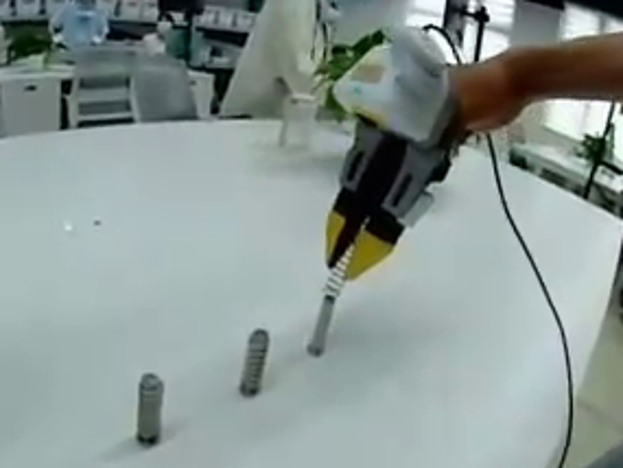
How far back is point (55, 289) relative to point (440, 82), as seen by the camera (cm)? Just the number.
12.1
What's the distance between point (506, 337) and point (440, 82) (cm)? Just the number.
35.0
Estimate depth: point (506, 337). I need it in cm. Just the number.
52.1
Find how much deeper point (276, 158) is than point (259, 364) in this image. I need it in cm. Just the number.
73.9
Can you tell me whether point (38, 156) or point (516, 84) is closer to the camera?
point (516, 84)
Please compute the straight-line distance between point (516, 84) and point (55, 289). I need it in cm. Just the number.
46.8
